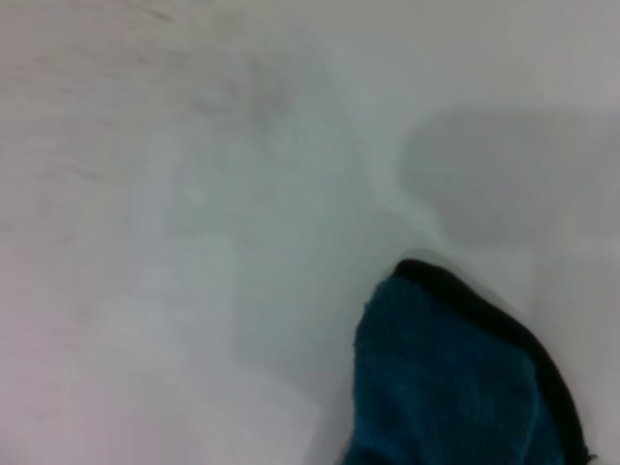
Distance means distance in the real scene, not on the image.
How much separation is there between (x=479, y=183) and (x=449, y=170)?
14 mm

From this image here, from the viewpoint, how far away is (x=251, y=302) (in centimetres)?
22.9

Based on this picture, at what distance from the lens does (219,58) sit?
0.227 metres

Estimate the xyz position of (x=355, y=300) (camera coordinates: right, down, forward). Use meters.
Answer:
(0.015, 0.027, 0.234)

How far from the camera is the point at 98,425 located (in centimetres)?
22.4

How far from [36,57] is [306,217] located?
0.117 m

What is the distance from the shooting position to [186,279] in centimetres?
22.7

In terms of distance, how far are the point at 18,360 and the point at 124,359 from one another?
0.038m

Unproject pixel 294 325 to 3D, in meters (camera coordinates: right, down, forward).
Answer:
(-0.009, 0.036, 0.231)

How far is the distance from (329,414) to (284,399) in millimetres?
19

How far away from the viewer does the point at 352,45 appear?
0.771 feet

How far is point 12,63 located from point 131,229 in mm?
75

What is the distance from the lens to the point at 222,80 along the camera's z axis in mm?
227

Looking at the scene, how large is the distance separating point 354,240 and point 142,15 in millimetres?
118

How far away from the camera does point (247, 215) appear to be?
22.9cm

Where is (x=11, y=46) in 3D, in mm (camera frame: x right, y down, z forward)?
(-114, -70, 221)

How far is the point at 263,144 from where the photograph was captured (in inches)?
9.04

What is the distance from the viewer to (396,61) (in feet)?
0.781
